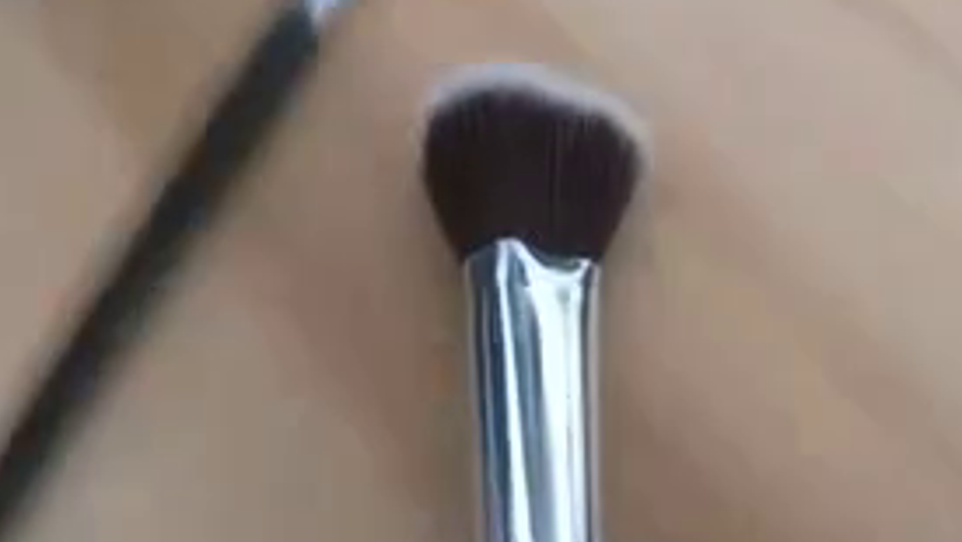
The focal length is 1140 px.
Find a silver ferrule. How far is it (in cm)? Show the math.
Location: (536, 291)
Endpoints: (476, 453), (595, 451)
Size in the image = sqrt((595 - 476)**2 + (453 - 451)**2) = 119 px
Physical size ~ 1.1 cm
Distance from the camera = focal length * physical size / size in the image = 1140 * 1.1 / 119 = 10.5 cm
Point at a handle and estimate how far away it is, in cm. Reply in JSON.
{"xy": [264, 85], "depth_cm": 13.5}
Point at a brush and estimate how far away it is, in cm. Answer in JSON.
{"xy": [536, 148], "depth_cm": 11.8}
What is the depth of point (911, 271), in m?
0.127
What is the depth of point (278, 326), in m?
0.121
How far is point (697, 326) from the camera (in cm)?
12.4
